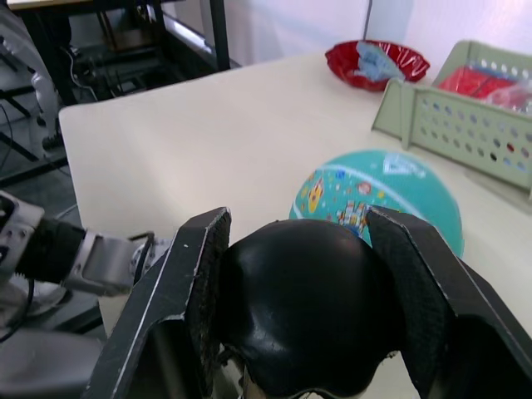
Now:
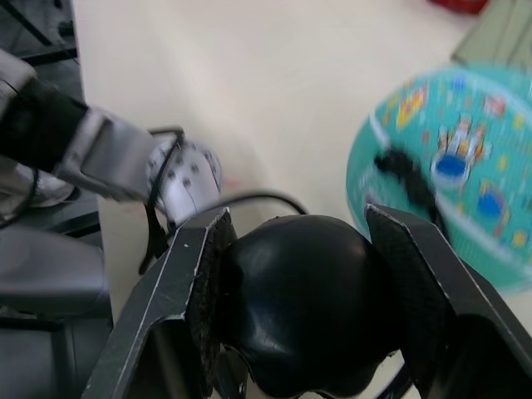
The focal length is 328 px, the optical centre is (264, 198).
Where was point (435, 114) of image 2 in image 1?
[329, 199]
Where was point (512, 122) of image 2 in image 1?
[377, 196]
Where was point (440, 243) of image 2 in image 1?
on the gripper
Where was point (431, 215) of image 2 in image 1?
hidden
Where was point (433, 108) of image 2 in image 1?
[328, 195]
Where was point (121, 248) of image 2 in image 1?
hidden
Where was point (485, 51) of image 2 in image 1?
[391, 126]
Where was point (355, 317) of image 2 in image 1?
on the gripper
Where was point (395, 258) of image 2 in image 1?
on the gripper
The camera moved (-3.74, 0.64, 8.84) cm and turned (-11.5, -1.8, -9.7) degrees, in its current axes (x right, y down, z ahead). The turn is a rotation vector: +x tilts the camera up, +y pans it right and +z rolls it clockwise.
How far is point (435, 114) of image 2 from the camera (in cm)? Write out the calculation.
Match in image 1: (329, 199)
Lens distortion: small
With the camera's turn undone = (329, 199) rotated by (11.5, 1.8, 9.7) degrees = (345, 145)
Disparity in x = 345 - 435 = -90 px
Pixels from centre = 345 - 264 = 81 px
Depth = (focal length * move right - pixels from centre * move ahead) / disparity = (328 * (-3.74) - 81 * 8.84) / (-90) = (-1226.72 - 716.04) / (-90) = -1942.76 / (-90) = 21.6 cm
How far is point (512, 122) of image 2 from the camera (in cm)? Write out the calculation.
Match in image 1: (377, 196)
Lens distortion: too large to triangulate
Depth by eye ~ 19.2 cm
